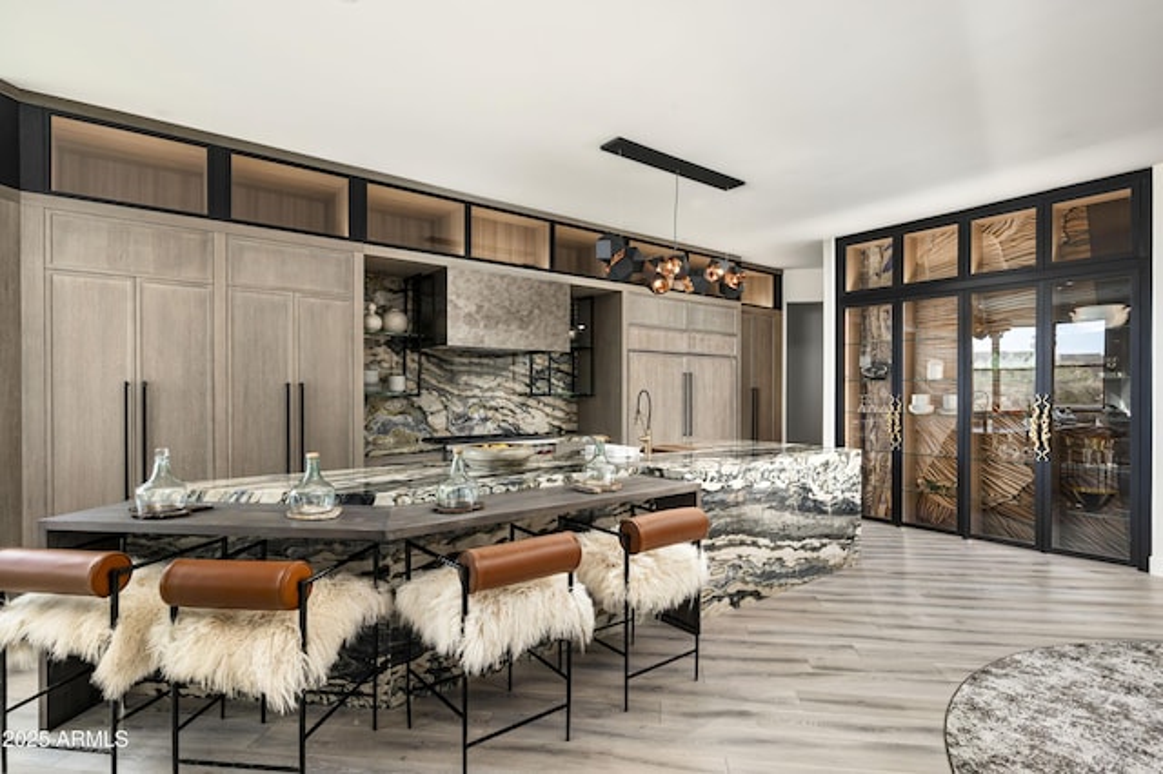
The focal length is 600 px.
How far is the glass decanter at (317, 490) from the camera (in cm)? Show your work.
Edge pixels: (314, 451), (314, 520)
Real size ≈ 25.2 cm
Apparent size = 520 − 451 = 69 px
Depth = focal length × real size / apparent size = 600 × 25.2 / 69 = 219.1 cm
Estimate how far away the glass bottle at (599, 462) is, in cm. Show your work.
Edge pixels: (600, 438), (600, 487)
Real size ≈ 22.6 cm
Apparent size = 487 − 438 = 49 px
Depth = focal length × real size / apparent size = 600 × 22.6 / 49 = 276.7 cm
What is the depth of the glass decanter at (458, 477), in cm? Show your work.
Edge pixels: (457, 449), (457, 513)
Real size ≈ 24.5 cm
Apparent size = 513 − 449 = 64 px
Depth = focal length × real size / apparent size = 600 × 24.5 / 64 = 229.7 cm
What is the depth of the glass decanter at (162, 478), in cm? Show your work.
Edge pixels: (160, 447), (160, 517)
Real size ≈ 26.2 cm
Apparent size = 517 − 447 = 70 px
Depth = focal length × real size / apparent size = 600 × 26.2 / 70 = 224.6 cm
